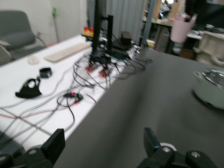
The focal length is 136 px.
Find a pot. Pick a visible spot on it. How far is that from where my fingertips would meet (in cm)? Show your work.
Where the fingertips would meet: pixel (104, 136), depth ≈ 16.4 cm
Pot: pixel (209, 87), depth ≈ 71.7 cm
Ahead = object depth - fingertip depth = 71.7 - 16.4 = 55.3 cm
Right of the fingertips ≈ 52.6 cm
Down from the fingertips ≈ -5.1 cm
Total distance = sqrt(ahead^2 + right^2 + down^2) = sqrt(55.3^2 + 52.6^2 + (-5.1)^2) = 76.5 cm
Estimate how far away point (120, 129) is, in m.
0.585
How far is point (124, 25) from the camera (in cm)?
247.9
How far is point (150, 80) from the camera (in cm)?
90.8
